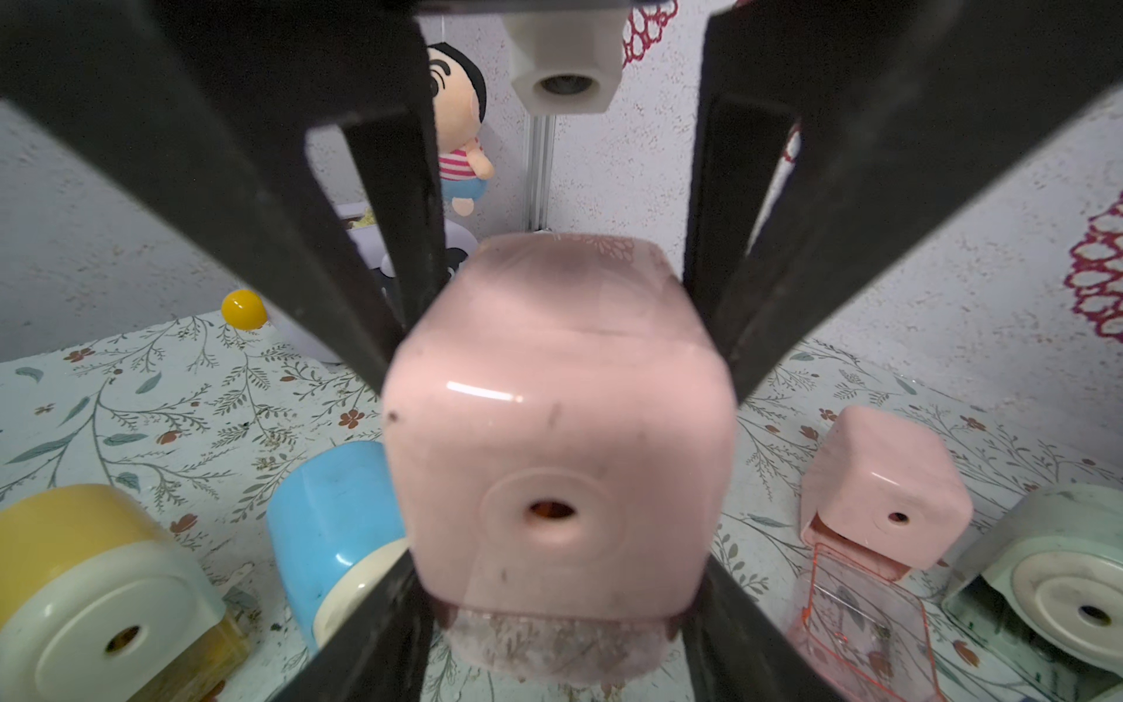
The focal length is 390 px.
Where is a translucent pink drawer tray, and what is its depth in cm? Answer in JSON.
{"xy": [486, 639], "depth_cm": 7.6}
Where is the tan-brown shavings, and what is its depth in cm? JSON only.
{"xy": [566, 651], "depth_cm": 7.7}
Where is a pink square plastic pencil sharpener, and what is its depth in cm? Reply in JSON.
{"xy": [558, 425], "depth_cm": 5.0}
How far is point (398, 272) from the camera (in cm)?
8.6
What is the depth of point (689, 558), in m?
0.062
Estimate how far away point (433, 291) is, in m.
0.087
